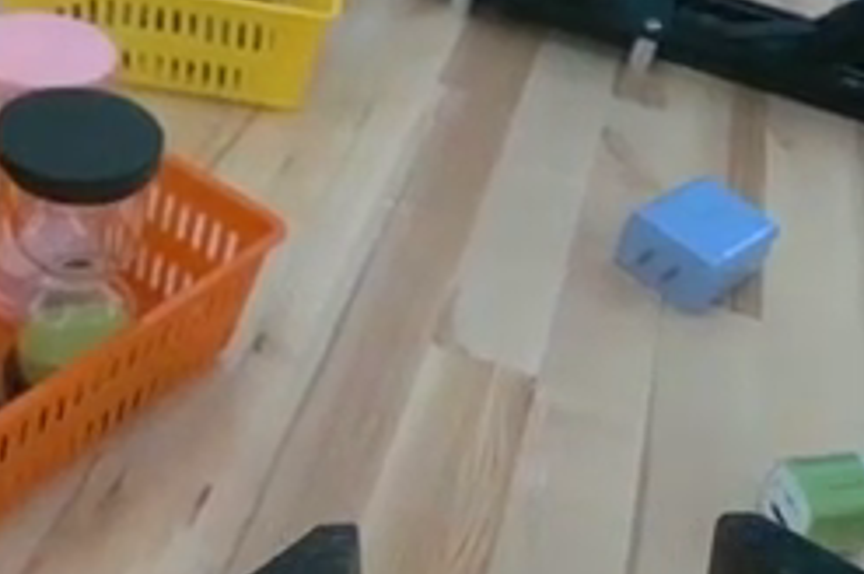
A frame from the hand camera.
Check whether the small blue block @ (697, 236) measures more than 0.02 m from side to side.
Yes.
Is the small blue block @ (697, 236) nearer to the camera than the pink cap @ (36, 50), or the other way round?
The pink cap.
